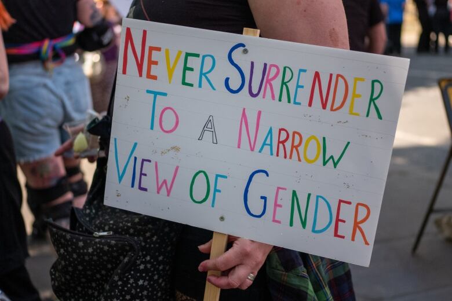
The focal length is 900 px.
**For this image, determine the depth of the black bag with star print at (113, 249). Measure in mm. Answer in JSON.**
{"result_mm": 1419}

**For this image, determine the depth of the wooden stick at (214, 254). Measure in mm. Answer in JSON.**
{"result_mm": 1375}

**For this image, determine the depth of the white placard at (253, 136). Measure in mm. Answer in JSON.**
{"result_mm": 1352}

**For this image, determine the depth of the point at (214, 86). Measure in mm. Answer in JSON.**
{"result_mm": 1360}

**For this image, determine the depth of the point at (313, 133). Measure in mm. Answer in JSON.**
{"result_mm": 1328}

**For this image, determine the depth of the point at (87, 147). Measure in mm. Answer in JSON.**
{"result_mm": 1780}

